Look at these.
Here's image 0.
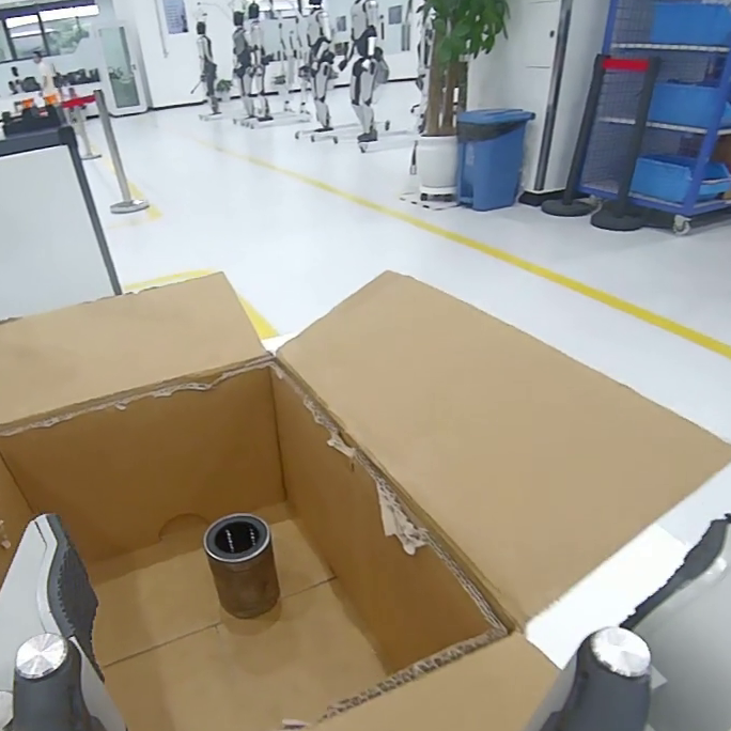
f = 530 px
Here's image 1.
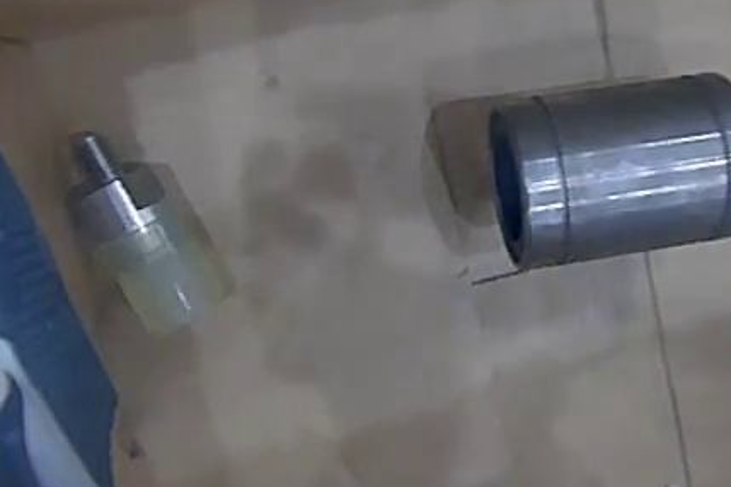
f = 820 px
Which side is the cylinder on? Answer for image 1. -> right
